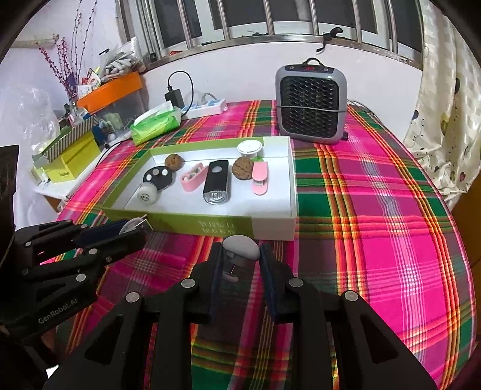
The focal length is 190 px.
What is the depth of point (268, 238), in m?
0.17
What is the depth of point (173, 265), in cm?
17.0
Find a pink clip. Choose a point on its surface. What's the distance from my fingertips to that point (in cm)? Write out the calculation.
Where the fingertips would meet: at (240, 252), depth ~ 12.9 cm
Pink clip: at (194, 178), depth ~ 23.7 cm
Ahead = object depth - fingertip depth = 23.7 - 12.9 = 10.8 cm
Right of the fingertips ~ -6.0 cm
Down from the fingertips ~ -6.7 cm
Total distance = sqrt(ahead**2 + right**2 + down**2) = sqrt(10.8**2 + (-6.0)**2 + (-6.7)**2) = 14.1 cm
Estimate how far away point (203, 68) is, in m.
0.50
